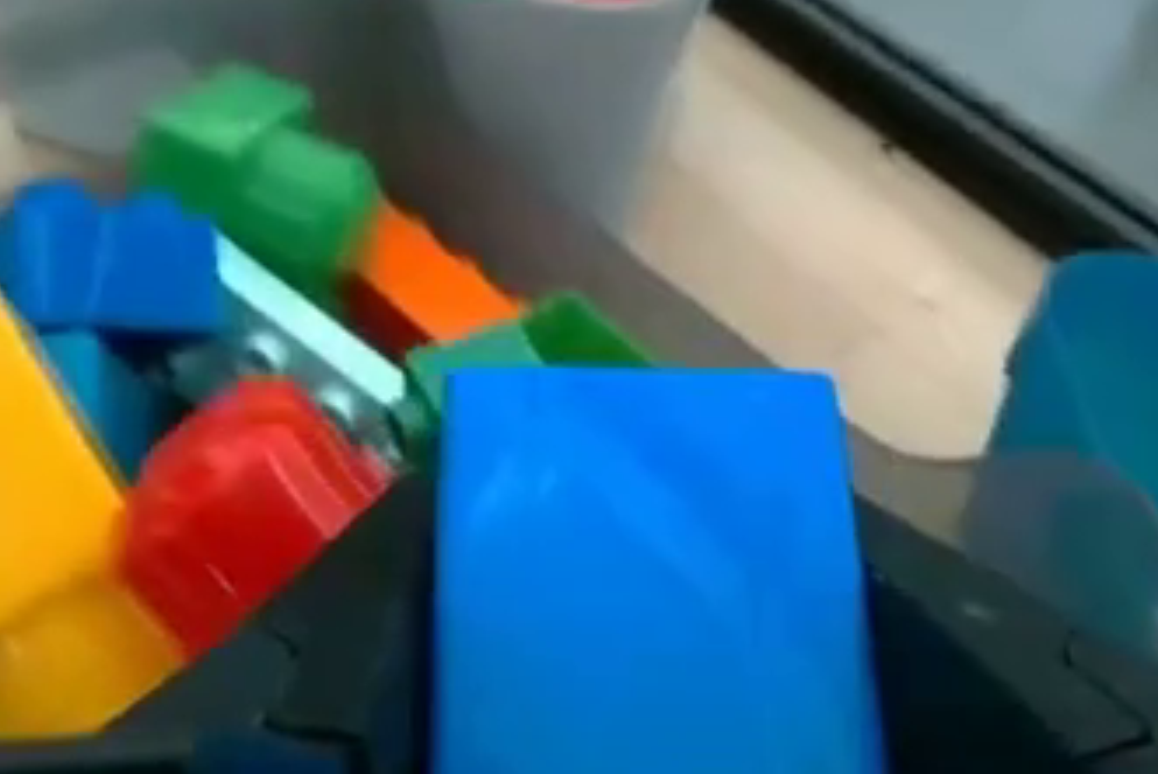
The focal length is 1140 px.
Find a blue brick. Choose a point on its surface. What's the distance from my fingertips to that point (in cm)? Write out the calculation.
Where the fingertips would meet: pixel (633, 522), depth ≈ 10.9 cm
Blue brick: pixel (652, 670), depth ≈ 7.8 cm
Ahead = object depth − fingertip depth = 7.8 − 10.9 = -3.1 cm
Right of the fingertips ≈ -0.2 cm
Down from the fingertips ≈ 0.5 cm
Distance = √(ahead² + right² + down²) = √((-3.1)² + (-0.2)² + 0.5²) = 3.1 cm
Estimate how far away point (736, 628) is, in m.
0.080
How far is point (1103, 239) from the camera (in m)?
0.304
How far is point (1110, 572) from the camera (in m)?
0.152
